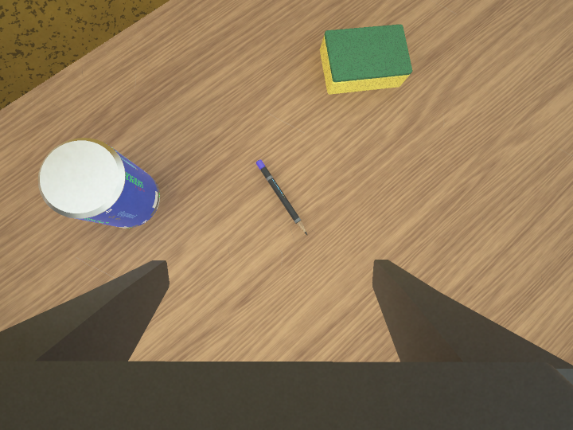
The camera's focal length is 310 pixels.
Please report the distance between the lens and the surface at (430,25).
0.454 meters.
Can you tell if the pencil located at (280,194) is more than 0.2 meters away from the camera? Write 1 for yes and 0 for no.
1
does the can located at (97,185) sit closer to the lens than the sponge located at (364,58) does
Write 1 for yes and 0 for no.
1
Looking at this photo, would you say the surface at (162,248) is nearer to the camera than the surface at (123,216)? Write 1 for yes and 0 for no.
0
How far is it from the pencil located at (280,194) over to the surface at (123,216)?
0.177 meters.
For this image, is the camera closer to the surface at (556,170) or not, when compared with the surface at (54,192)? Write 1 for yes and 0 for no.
0
